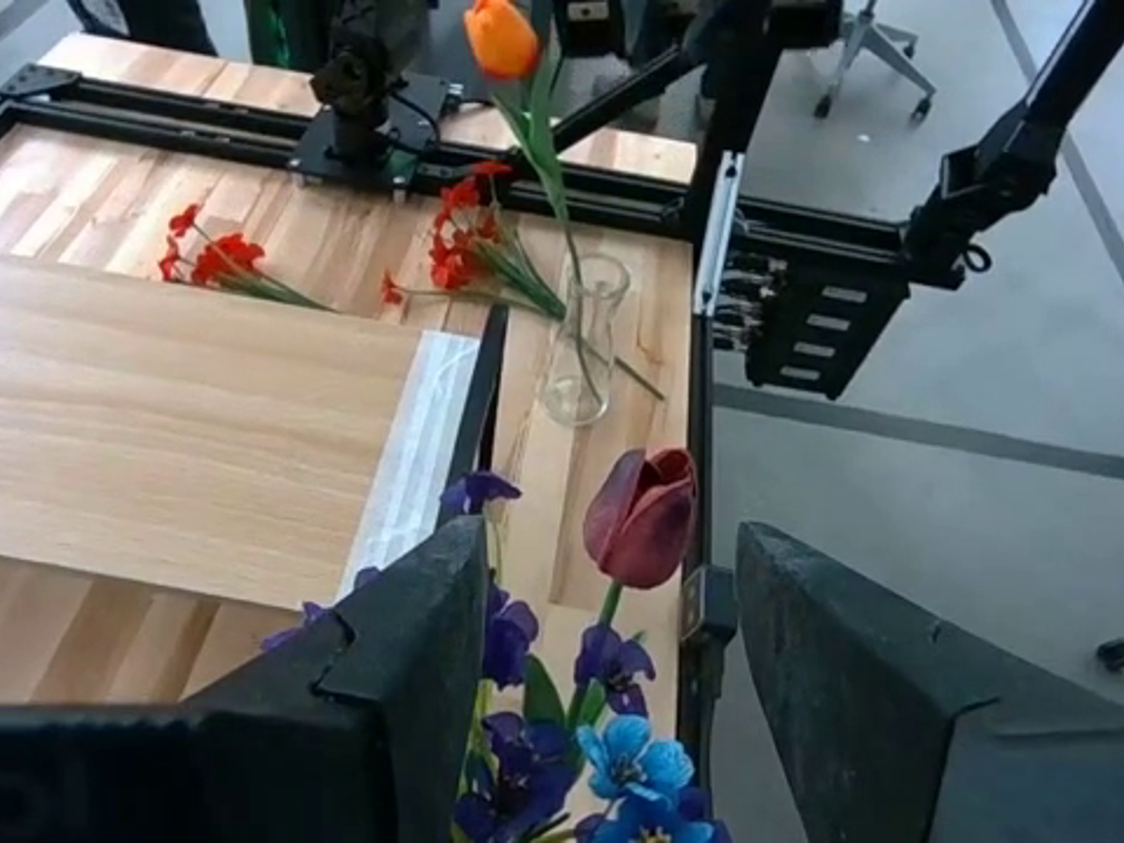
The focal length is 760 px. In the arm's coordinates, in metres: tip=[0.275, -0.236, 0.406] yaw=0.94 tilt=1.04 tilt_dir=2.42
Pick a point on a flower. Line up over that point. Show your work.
Flower: at (638, 518)
Going straight down, the gripper lands at: (508, 813)
Gap right in the picture ≈ 0.031 m
Gap up in the picture ≈ 0.072 m
Picture right, in the arm's axes = (cos(yaw), sin(yaw)) = (cos(0.94), sin(0.94)) = (0.590, 0.808)
Picture up, in the arm's axes = (-sin(yaw), cos(yaw)) = (-0.808, 0.590)
Move = gap right × picture right + gap up × picture up = 0.031 × (0.590, 0.808) + 0.072 × (-0.808, 0.590) = (-0.040, 0.068) m
Target = tip + move = (0.275, -0.236) + (-0.040, 0.068) = (0.235, -0.168) m
Length of the move = √((-0.040)² + 0.068²) = 0.079 m
Lined up before the move (within 0.02 m)? 0.079 ≥ 0.02, so no
